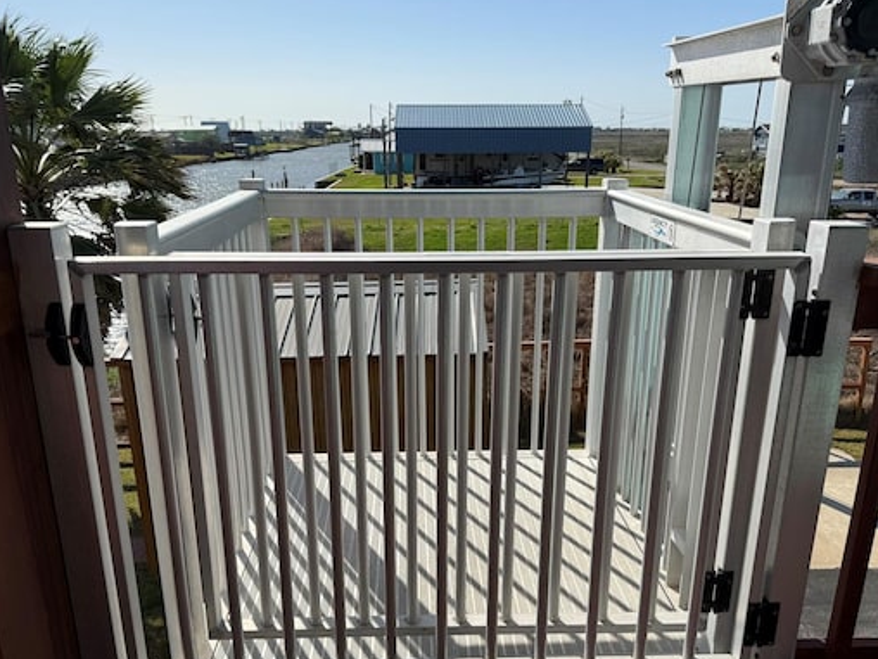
need width of the gate latch located at (66, 338) Answer: 0.3 ft
How much distance lies between the gate latch located at (66, 338) and the metal gate post located at (82, 481), point to point? Answer: 0.9 ft
Real size comparison: the gate latch located at (66, 338) versus the horizontal top rail located at (439, 260). Which is bigger? Answer: the horizontal top rail
